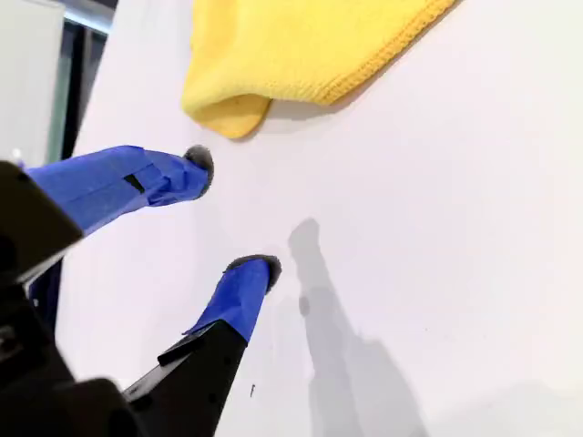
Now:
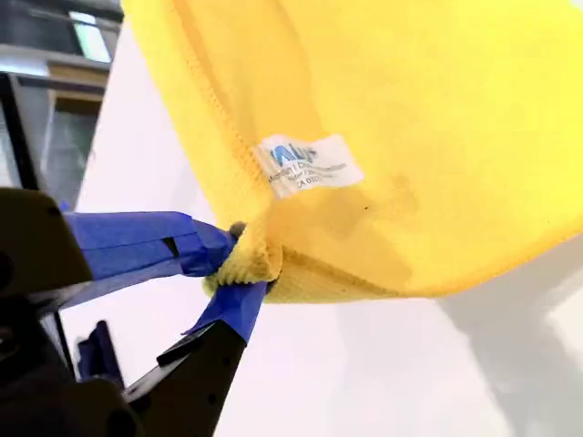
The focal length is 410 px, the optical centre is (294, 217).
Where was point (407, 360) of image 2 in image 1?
[156, 304]
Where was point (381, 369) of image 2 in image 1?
[144, 311]
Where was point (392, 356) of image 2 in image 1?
[151, 299]
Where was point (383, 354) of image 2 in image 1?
[148, 297]
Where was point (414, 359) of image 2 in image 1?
[160, 302]
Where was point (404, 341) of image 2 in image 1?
[159, 284]
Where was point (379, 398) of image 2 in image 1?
[138, 340]
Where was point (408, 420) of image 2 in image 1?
[147, 365]
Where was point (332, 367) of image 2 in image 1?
[125, 308]
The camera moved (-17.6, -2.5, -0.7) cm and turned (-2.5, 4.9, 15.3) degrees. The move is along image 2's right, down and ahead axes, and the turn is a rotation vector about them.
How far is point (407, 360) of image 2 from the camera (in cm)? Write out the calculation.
Match in image 1: (156, 304)
Lens distortion: small
Without the rotation = (156, 304) rotated by (2.5, -4.9, -15.3) degrees = (144, 327)
Shift in x = 144 - 407 = -263 px
Pixels from centre = 144 - 294 = -150 px
Depth = (focal length * move right - pixels from centre * move ahead) / shift = (410 * (-17.6) - (-150) * (-0.7)) / (-263) = (-7216 - 105) / (-263) = -7321 / (-263) = 27.8 cm
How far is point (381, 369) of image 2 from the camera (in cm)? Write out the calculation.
Match in image 1: (144, 311)
Lens distortion: small
Without the rotation = (144, 311) rotated by (2.5, -4.9, -15.3) degrees = (134, 337)
Shift in x = 134 - 381 = -247 px
Pixels from centre = 134 - 294 = -160 px
Depth = (focal length * move right - pixels from centre * move ahead) / shift = (410 * (-17.6) - (-160) * (-0.7)) / (-247) = (-7216 - 112) / (-247) = -7328 / (-247) = 29.7 cm
